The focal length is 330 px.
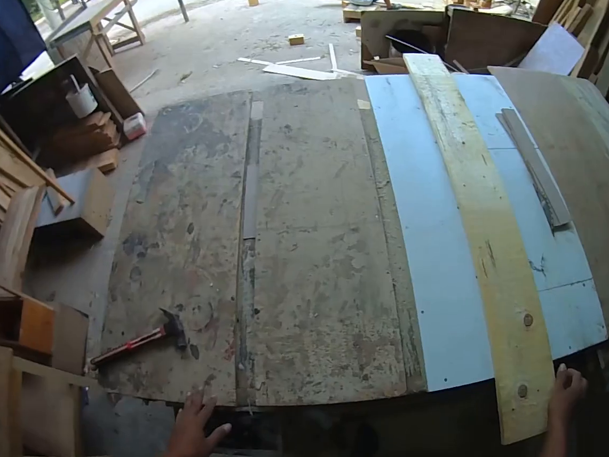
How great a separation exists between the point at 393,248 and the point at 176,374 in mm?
536

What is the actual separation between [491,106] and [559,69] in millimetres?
1185

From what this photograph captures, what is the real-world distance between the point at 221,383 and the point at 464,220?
0.631m

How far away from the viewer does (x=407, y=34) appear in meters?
1.815

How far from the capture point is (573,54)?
1263 mm

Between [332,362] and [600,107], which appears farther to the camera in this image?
[600,107]

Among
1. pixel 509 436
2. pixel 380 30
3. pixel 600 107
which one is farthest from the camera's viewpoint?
pixel 380 30

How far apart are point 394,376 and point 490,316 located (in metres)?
0.230

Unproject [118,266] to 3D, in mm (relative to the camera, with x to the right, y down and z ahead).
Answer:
(-475, 97, 748)

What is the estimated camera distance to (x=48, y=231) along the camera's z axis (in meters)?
1.729

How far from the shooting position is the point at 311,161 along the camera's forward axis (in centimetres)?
84.3

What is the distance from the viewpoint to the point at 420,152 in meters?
0.821

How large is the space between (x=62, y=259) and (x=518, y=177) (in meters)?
2.450

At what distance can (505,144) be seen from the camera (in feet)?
2.593

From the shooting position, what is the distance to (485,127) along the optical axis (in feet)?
2.718

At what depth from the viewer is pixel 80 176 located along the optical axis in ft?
5.850

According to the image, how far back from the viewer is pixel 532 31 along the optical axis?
1611 millimetres

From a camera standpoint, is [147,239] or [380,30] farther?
[380,30]

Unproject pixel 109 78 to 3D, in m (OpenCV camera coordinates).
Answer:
(-1.379, -1.041, 1.865)

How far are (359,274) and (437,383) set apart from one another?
10.91 inches

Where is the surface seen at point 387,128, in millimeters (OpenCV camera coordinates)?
(229, -279, 875)

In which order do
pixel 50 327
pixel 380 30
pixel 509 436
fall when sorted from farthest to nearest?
pixel 380 30, pixel 50 327, pixel 509 436

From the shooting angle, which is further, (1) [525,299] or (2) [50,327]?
(2) [50,327]
